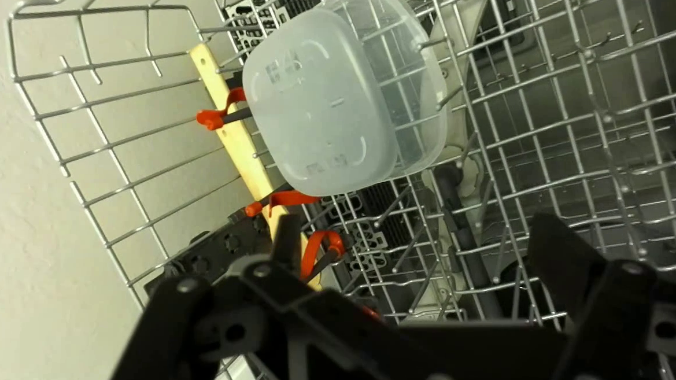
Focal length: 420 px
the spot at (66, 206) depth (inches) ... 19.1
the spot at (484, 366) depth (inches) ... 3.3
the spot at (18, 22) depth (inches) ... 19.1
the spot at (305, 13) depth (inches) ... 12.2
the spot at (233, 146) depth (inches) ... 19.4
